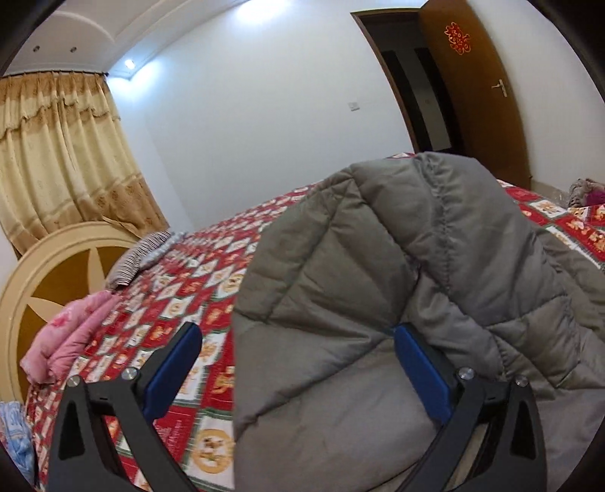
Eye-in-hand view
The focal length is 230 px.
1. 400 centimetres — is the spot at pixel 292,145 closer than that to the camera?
Yes
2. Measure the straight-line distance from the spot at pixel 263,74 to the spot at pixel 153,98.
119.1 centimetres
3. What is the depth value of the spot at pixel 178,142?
187.2 centimetres
